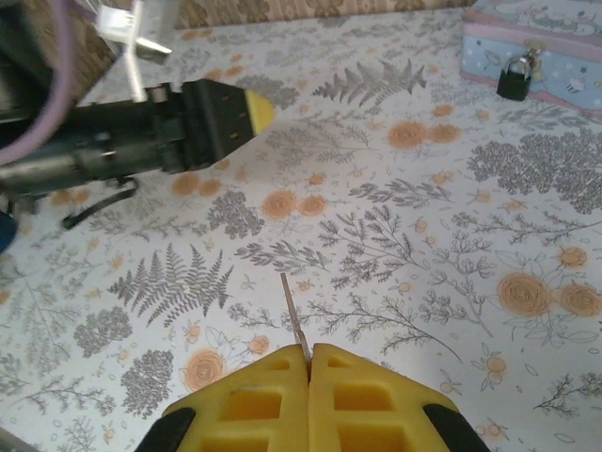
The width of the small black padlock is 3cm.
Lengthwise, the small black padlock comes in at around 5cm.
